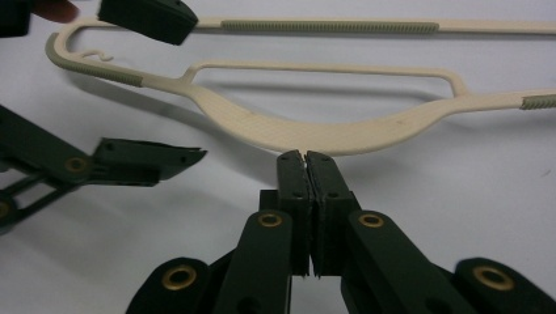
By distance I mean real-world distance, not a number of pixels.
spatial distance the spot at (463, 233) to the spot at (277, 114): 115 millimeters
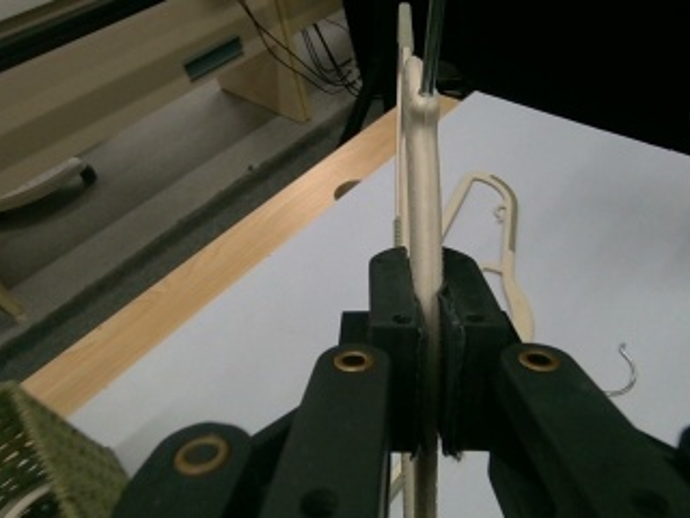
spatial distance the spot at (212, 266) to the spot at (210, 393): 177 millimeters
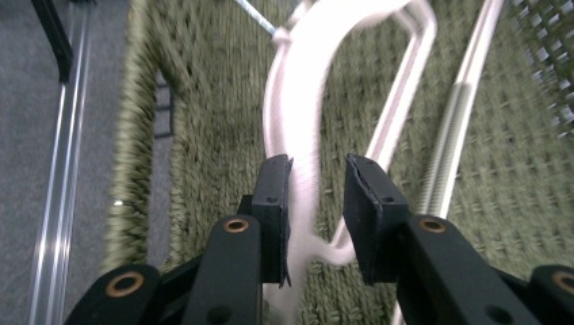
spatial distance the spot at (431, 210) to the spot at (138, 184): 172 millimeters
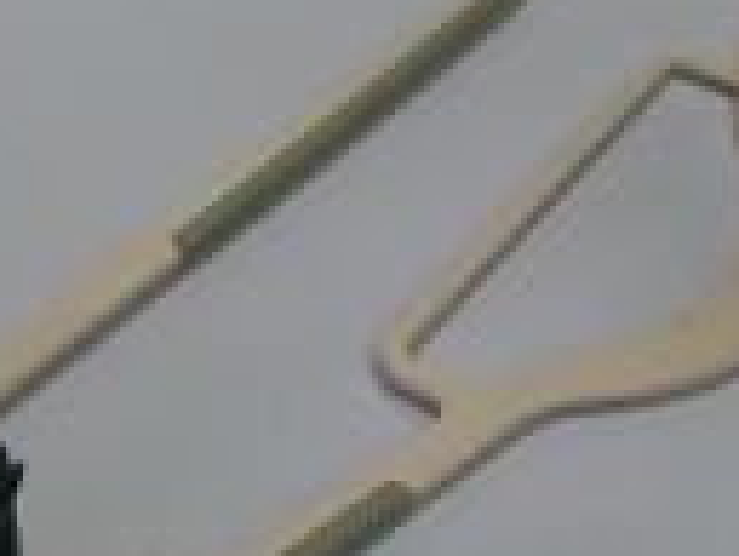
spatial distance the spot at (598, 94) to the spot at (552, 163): 40 millimeters
